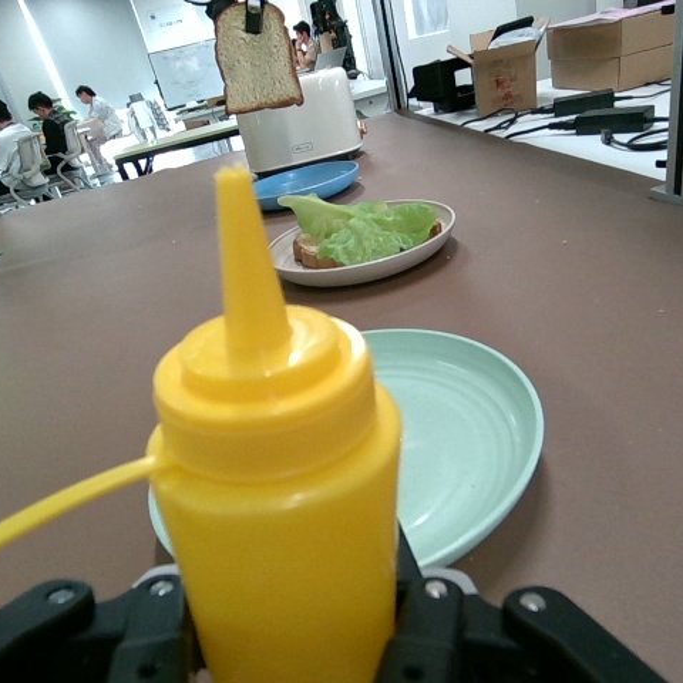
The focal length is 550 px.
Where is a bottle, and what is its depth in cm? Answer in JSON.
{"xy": [273, 444], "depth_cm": 7.8}
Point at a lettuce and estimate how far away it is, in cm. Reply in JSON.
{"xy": [369, 231], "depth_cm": 51.6}
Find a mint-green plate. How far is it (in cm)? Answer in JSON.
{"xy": [473, 416], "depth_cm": 29.5}
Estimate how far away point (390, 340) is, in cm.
35.7
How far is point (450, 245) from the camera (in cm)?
54.9
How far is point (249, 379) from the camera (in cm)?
7.8
